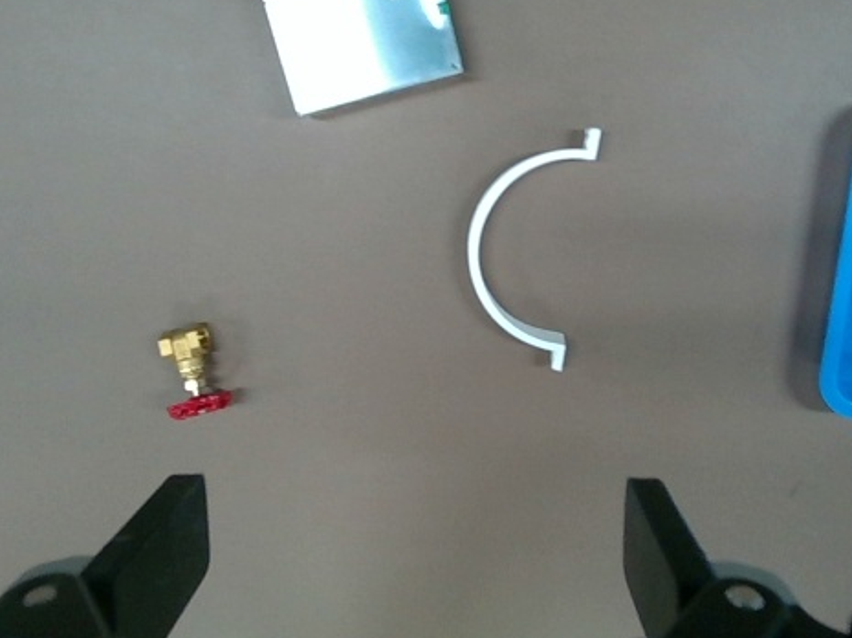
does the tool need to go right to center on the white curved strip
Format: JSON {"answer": true}
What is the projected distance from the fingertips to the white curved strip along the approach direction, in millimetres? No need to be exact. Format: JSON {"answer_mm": 418}
